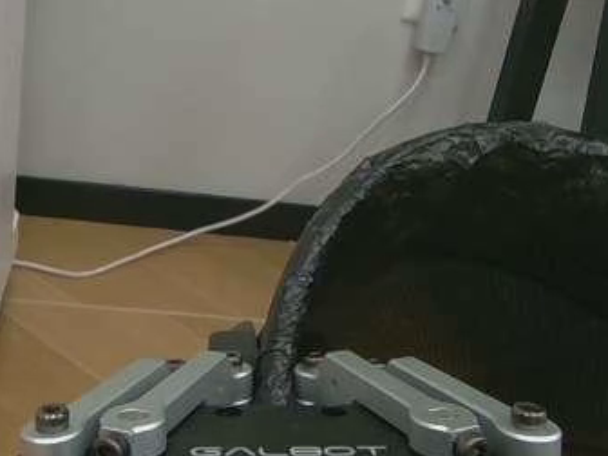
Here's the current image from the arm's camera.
Input: 120 centimetres — is the surface at column 71, row 333 closer than that to the camera? (yes/no)
Output: yes
Input: 50 centimetres — is the surface at column 116, row 85 closer than that to the camera? (yes/no)
Output: no
Input: 200 centimetres — is the surface at column 24, row 171 closer than that to the camera? (yes/no)
Output: yes
Input: 40 centimetres — is the surface at column 522, row 8 closer than that to the camera? (yes/no)
Output: no
Input: 50 centimetres — is the surface at column 475, row 11 closer than that to the camera? (yes/no)
Output: no
Input: 200 centimetres — is the surface at column 281, row 237 closer than that to the camera? (yes/no)
Output: yes
Input: Checking: how far is the surface at column 227, row 107 from my camera right now? No need to be exact. Don't use digits.
Output: ninety-nine centimetres
